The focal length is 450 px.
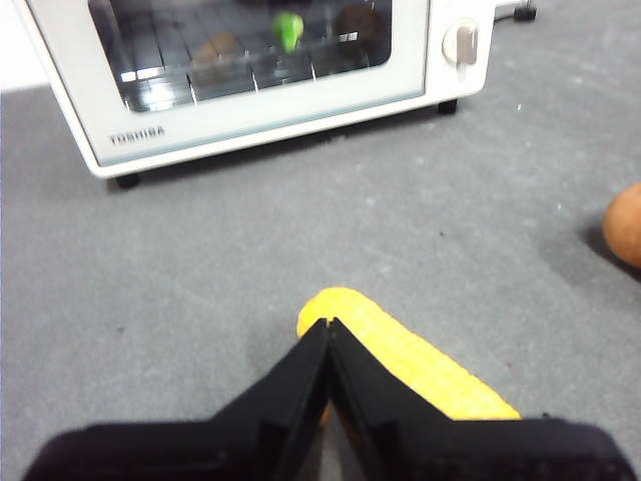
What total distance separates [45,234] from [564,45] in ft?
2.131

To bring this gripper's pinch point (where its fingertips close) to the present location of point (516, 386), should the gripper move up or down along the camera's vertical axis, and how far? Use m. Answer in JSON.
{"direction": "down", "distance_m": 0.043}

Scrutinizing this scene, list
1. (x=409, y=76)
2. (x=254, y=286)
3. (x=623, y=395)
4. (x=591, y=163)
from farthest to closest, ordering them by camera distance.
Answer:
(x=409, y=76)
(x=591, y=163)
(x=254, y=286)
(x=623, y=395)

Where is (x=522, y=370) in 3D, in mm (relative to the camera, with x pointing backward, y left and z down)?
(-235, -100, 66)

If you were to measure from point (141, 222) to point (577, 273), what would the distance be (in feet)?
1.033

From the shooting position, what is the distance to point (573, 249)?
30.2cm

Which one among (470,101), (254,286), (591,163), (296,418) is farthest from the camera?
(470,101)

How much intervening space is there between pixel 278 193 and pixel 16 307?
20.0 cm

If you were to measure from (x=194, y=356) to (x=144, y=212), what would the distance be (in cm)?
16.4

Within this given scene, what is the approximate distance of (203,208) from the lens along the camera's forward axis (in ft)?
1.217

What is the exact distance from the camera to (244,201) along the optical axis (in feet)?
1.228

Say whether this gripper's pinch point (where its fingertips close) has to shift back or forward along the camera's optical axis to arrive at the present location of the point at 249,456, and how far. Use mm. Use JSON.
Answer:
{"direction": "back", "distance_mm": 71}

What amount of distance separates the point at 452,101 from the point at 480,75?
1.45 inches

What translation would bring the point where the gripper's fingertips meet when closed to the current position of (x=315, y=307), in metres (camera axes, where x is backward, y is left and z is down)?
(-0.101, 0.007, 0.003)

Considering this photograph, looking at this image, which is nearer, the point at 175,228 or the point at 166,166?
the point at 175,228

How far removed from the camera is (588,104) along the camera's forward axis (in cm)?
46.6

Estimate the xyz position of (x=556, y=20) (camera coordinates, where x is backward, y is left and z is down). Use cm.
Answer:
(-70.3, -35.1, -34.0)

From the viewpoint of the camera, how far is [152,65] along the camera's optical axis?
0.336 metres

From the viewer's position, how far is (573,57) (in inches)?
22.58

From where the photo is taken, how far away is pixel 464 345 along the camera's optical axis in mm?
249

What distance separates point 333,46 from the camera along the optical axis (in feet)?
1.253

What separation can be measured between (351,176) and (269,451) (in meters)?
0.343

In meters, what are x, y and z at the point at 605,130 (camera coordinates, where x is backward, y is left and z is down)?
(-0.422, -0.256, -0.102)

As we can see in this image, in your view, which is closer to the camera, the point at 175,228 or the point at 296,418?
the point at 296,418

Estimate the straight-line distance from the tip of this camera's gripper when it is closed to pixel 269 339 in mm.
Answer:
146

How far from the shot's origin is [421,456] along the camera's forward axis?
0.170 feet

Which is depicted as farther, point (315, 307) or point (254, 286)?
point (254, 286)
